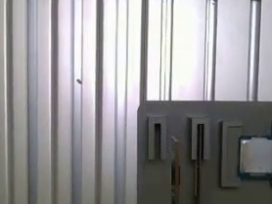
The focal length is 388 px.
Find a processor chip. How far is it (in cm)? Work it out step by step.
Position in the image: (258, 157)
Endpoints: (258, 137), (258, 176)
Apparent span = 176 - 137 = 39 px
Physical span ≈ 3.4 cm
Depth = focal length * physical span / apparent span = 388 * 3.4 / 39 = 33.8 cm
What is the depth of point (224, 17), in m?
0.340
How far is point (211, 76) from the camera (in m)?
0.343
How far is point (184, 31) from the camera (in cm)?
34.0
